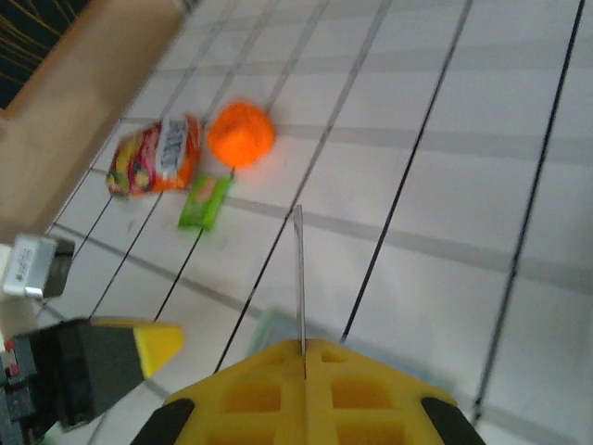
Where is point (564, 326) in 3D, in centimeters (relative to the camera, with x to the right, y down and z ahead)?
(16.7, 6.2, 22.5)

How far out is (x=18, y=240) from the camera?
235 mm

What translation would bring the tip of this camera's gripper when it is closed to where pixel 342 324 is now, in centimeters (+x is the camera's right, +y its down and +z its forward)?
(3.4, 4.3, 19.6)

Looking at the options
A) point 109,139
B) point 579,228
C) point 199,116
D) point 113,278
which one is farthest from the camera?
point 109,139

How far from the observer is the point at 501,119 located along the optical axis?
30.7 centimetres

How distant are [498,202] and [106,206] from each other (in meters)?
0.489

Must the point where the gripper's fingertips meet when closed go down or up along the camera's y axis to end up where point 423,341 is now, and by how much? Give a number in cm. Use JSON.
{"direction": "down", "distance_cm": 4.7}

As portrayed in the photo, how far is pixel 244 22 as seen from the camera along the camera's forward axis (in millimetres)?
575

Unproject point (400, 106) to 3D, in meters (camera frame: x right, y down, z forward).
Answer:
(0.103, -0.119, 0.360)

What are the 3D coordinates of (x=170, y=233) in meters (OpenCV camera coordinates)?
(-0.148, 0.008, 0.430)

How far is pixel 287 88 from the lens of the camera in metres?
0.452

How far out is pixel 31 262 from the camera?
235 millimetres

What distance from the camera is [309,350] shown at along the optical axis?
82 mm

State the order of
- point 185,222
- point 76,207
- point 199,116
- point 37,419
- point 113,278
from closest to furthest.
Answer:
point 37,419 → point 185,222 → point 113,278 → point 199,116 → point 76,207

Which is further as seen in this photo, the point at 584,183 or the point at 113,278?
the point at 113,278

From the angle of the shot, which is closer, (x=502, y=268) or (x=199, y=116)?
(x=502, y=268)

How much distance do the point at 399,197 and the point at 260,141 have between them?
166 millimetres

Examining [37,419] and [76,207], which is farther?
[76,207]

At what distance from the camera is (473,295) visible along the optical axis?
256mm

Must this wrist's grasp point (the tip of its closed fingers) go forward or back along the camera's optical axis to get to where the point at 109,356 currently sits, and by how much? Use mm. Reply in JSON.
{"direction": "forward", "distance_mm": 141}

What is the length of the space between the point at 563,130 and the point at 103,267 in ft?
1.638

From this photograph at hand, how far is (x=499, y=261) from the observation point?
258 mm

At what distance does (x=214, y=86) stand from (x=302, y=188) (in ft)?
0.852

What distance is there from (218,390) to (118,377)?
0.206 m

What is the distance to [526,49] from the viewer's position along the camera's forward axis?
1.068 feet

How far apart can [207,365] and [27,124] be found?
520mm

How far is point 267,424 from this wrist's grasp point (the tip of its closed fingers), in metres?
0.036
